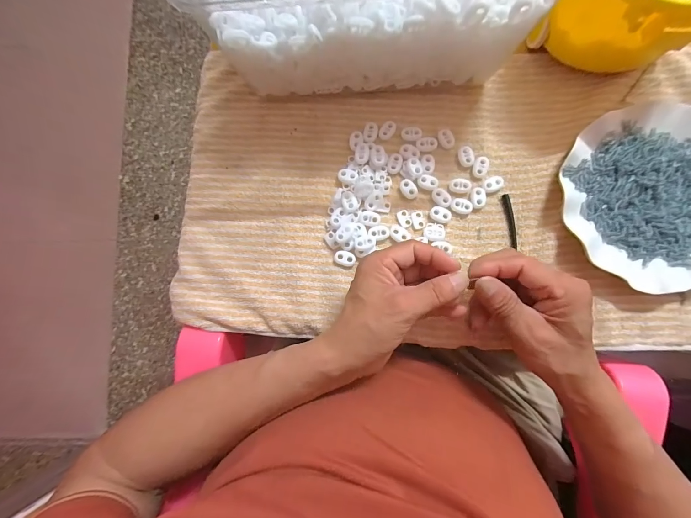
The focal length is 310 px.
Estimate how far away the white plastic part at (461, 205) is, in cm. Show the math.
Opposite edges: (450, 206), (473, 206)
Physical size ≈ 2.4 cm
Apparent size = 473 - 450 = 23 px
Distance from the camera = focal length × physical size / apparent size = 310 × 2.4 / 23 = 32.3 cm
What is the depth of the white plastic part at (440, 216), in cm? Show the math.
Opposite edges: (429, 215), (451, 215)
Physical size ≈ 2.4 cm
Apparent size = 451 - 429 = 22 px
Distance from the camera = focal length × physical size / apparent size = 310 × 2.4 / 22 = 33.8 cm
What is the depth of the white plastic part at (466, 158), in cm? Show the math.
Opposite edges: (466, 145), (466, 167)
Physical size ≈ 2.4 cm
Apparent size = 167 - 145 = 22 px
Distance from the camera = focal length × physical size / apparent size = 310 × 2.4 / 22 = 33.8 cm
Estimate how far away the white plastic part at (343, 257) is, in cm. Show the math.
Opposite edges: (333, 259), (356, 259)
Physical size ≈ 2.4 cm
Apparent size = 356 - 333 = 23 px
Distance from the camera = focal length × physical size / apparent size = 310 × 2.4 / 23 = 32.3 cm
